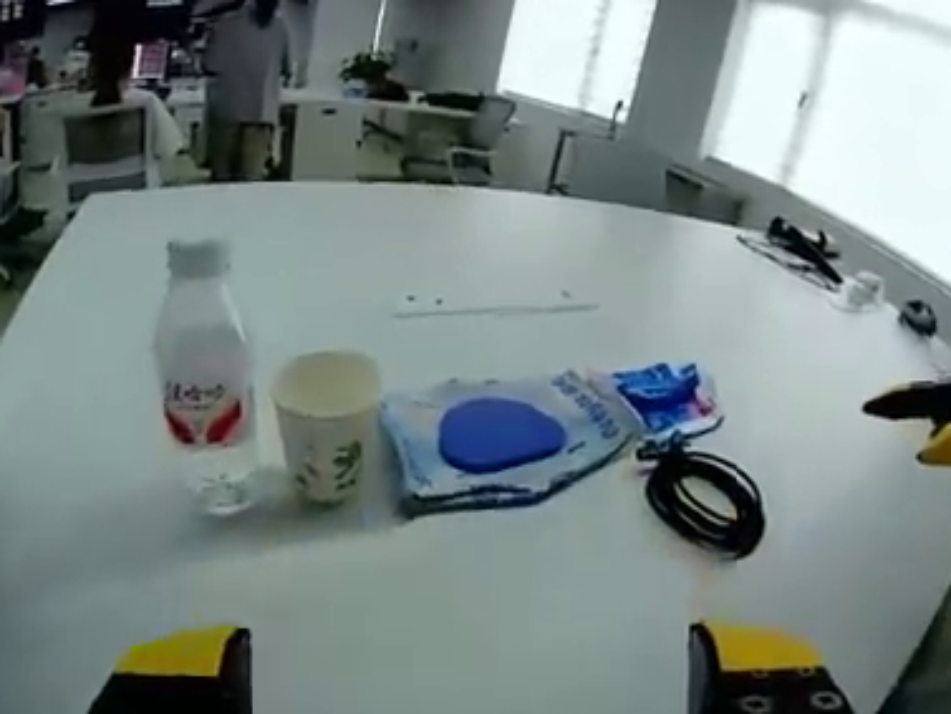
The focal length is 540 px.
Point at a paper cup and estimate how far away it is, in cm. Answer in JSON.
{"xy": [329, 392], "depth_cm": 31.0}
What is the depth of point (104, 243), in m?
0.608
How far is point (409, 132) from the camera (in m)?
3.315
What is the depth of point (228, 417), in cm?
26.3
